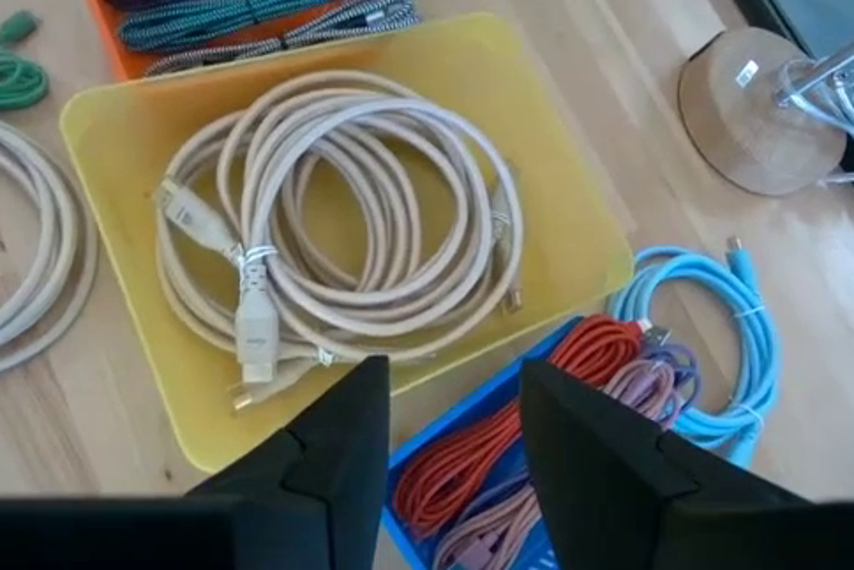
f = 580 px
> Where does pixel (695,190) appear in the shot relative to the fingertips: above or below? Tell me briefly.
Pixel (695,190) appears above the fingertips in the shot.
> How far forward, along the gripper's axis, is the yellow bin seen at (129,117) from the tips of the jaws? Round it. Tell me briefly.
Close to 20 cm.
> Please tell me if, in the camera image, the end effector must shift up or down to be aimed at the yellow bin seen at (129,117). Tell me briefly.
Nudge it up.
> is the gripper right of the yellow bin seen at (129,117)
yep
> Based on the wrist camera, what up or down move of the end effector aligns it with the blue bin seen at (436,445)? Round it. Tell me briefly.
Target offset 12 cm down.
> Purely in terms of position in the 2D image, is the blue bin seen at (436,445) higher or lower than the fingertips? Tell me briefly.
In the 2D image, the blue bin seen at (436,445) appears lower than the fingertips.
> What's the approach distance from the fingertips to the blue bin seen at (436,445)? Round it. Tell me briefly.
Roughly 15 cm.
